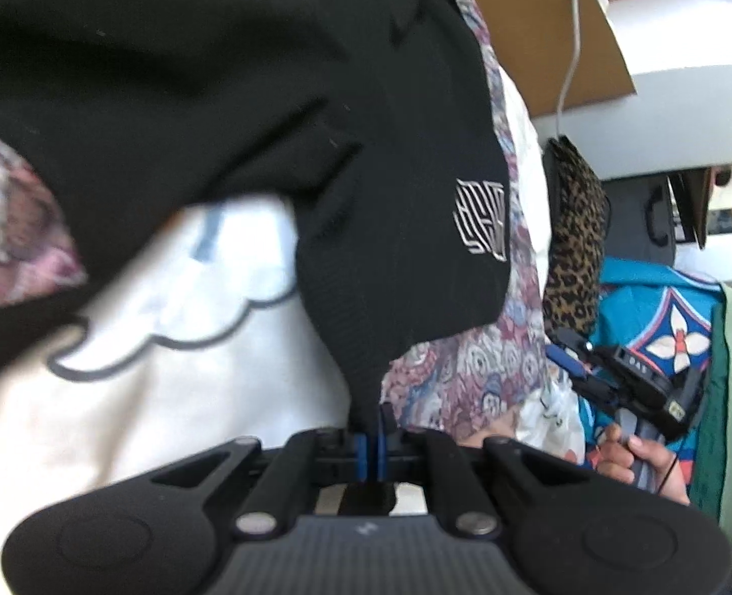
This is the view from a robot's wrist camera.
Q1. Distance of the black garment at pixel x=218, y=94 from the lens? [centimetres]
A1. 12.8 cm

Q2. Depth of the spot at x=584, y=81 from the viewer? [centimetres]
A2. 44.4 cm

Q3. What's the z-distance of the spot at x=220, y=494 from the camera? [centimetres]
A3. 6.5 cm

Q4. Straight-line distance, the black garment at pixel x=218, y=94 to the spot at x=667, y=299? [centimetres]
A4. 74.7 cm

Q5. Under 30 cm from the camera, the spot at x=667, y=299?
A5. Nope

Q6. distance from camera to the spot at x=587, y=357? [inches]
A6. 13.4 in

